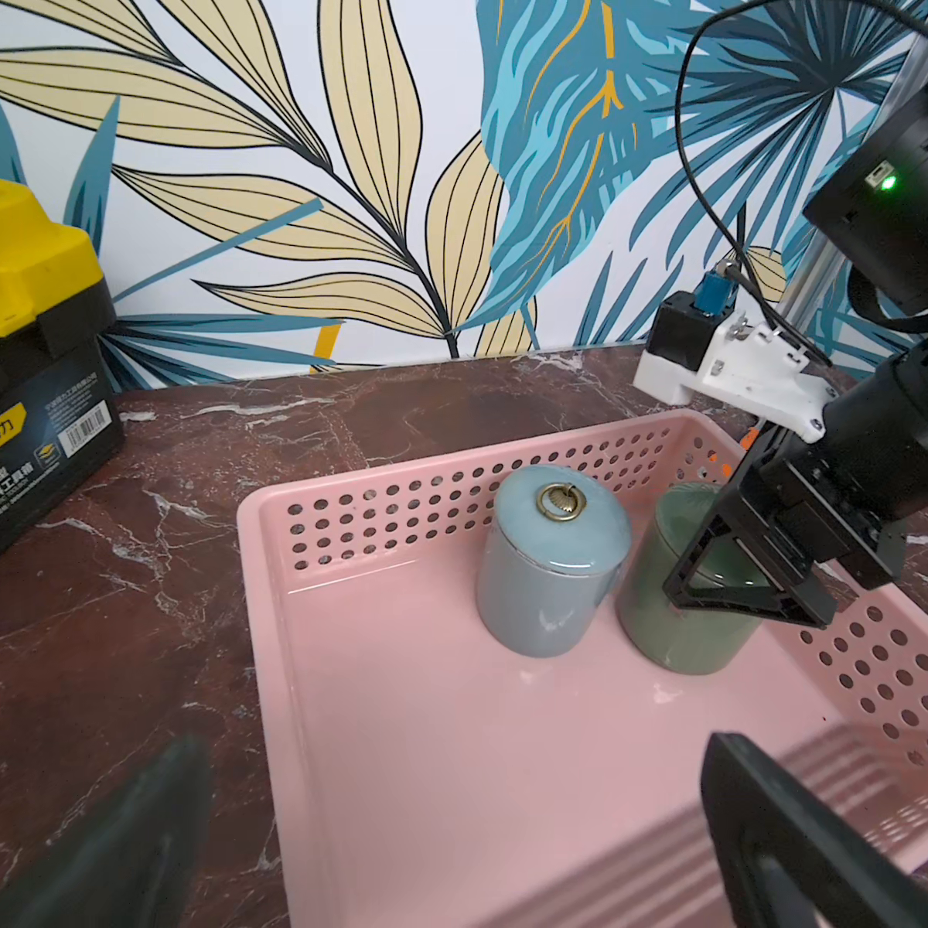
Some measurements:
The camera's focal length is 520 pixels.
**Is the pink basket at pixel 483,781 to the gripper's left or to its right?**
Right.

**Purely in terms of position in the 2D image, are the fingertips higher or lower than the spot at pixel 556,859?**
Higher.

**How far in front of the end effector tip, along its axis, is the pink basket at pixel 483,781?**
11.1 cm.

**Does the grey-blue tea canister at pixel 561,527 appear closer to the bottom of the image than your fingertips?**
No.

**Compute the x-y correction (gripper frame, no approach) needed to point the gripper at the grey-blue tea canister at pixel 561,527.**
Right 5.8 cm and down 6.9 cm.

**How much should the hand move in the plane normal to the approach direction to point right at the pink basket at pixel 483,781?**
Right 1.5 cm and down 17.6 cm.

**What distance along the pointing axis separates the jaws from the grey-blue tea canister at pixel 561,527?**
17.4 cm.

